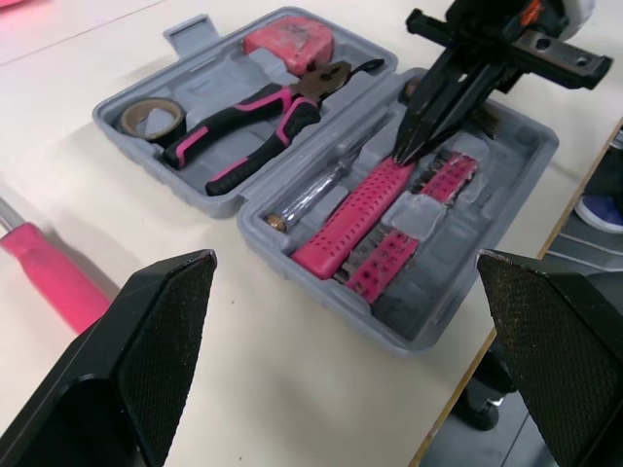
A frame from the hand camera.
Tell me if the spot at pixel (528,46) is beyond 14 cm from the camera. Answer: Yes
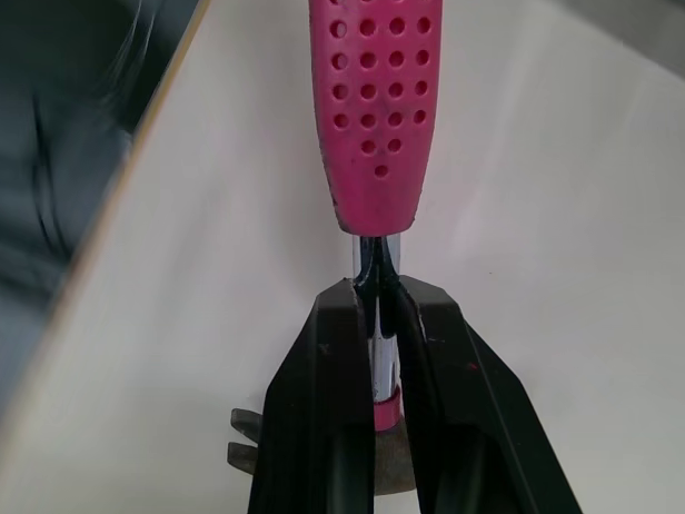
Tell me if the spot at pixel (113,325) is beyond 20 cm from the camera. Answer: No
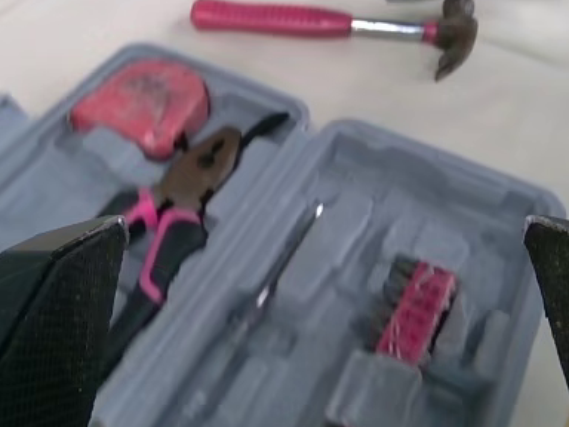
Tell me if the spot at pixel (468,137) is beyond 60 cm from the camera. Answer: No
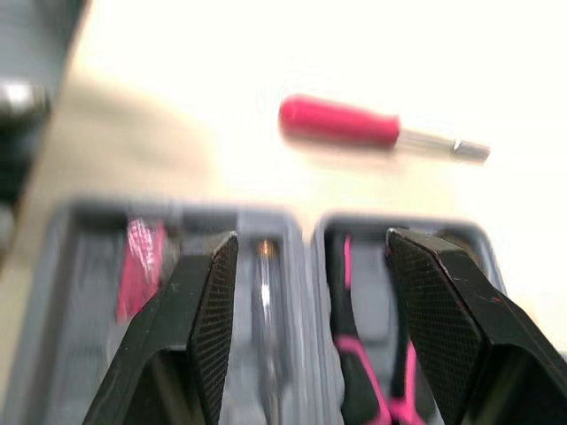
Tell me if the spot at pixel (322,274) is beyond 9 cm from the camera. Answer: Yes
